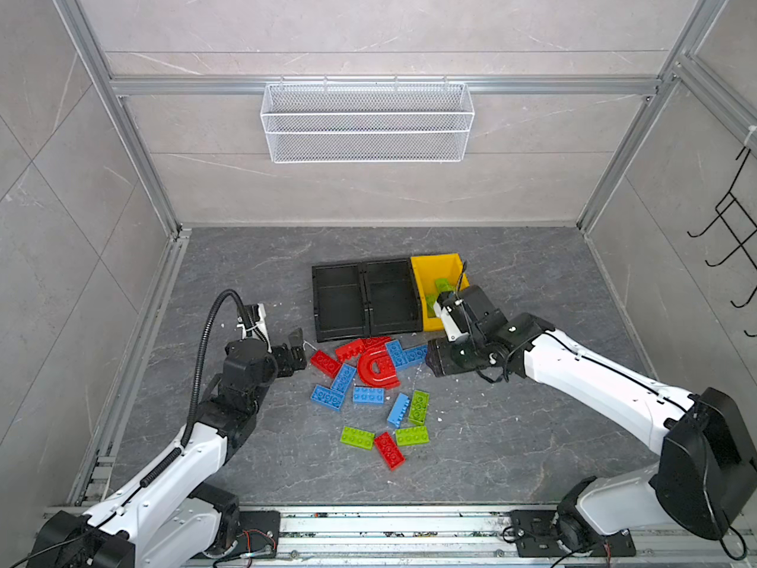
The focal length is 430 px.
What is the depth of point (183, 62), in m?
0.913
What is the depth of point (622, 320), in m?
1.094
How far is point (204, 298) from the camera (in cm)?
107.9
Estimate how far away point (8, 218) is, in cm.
68.4
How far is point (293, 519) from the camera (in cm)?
77.8
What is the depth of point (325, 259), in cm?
115.8
